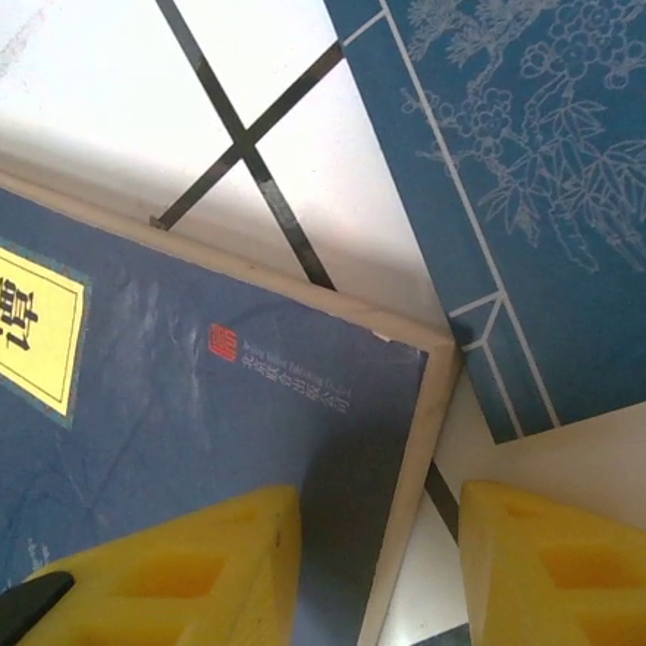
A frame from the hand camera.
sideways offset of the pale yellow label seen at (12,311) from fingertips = 8.6 centimetres left
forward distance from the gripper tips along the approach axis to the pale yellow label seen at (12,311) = 5.2 centimetres
